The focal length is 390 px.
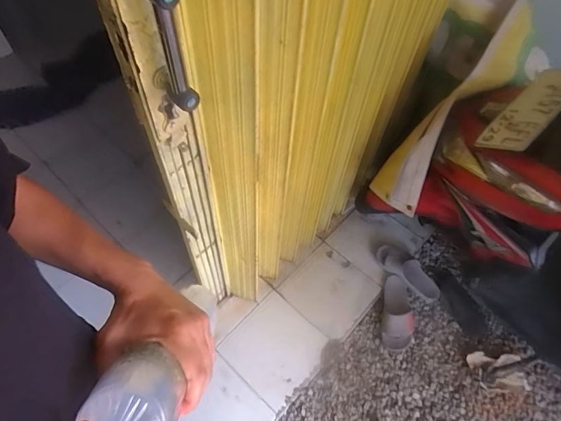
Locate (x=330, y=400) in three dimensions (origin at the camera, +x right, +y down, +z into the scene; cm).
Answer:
(15.7, 59.4, 123.8)

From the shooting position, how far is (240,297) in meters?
1.371

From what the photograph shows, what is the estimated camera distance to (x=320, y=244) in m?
1.499

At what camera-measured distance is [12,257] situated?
267 millimetres

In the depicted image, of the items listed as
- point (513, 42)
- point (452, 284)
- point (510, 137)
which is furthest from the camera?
point (452, 284)

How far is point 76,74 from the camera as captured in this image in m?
1.833

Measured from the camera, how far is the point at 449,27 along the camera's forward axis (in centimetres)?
104.8

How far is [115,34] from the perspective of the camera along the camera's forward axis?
0.503 m

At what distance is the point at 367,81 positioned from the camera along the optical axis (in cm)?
115.0

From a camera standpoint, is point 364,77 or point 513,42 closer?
point 513,42

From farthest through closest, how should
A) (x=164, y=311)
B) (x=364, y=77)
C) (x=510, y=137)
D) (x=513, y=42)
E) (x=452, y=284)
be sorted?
(x=452, y=284)
(x=364, y=77)
(x=513, y=42)
(x=510, y=137)
(x=164, y=311)

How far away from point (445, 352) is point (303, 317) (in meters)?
0.484

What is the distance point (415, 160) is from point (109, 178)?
1212mm

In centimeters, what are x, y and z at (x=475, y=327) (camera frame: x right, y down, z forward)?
(67.0, 40.2, 136.5)

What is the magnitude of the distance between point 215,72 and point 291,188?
0.543 meters

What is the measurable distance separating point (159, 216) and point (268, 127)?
0.918 metres

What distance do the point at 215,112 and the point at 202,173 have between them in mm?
175

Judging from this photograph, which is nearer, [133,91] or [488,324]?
[133,91]

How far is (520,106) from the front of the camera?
0.827 meters

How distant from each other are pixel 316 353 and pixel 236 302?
1.043 ft

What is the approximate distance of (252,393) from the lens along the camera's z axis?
4.030 ft

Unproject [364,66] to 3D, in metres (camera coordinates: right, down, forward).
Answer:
(0.239, -0.408, 1.107)

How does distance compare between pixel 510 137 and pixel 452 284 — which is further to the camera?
pixel 452 284
